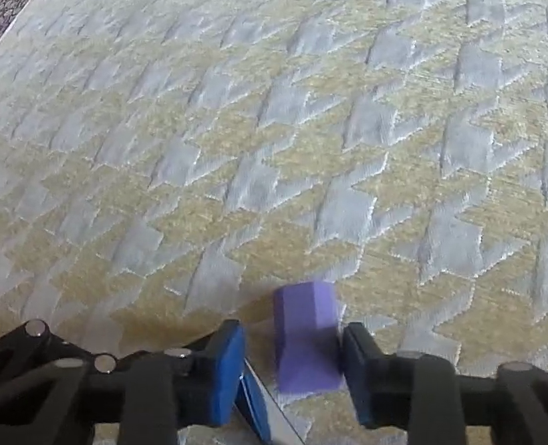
The z-distance from the camera to the clipper at (272,419) is 0.16 meters.
The distance from the camera to the small purple block at (305,343) is 0.15 meters.
The z-distance from the camera to the cloth at (372,62) is 0.23 meters.
In this image, the depth of the point at (60,116) is roughly 0.28 meters.
A string stretched from the point at (97,78) to the point at (122,259) would measure 0.14 meters.
Out of the point at (440,381) and the point at (218,144), closest to the camera is the point at (440,381).
The distance from the camera to the point at (122,259) comes out to 0.22 meters.
Depth comparison of the point at (97,78) and the point at (367,360): the farther is the point at (97,78).
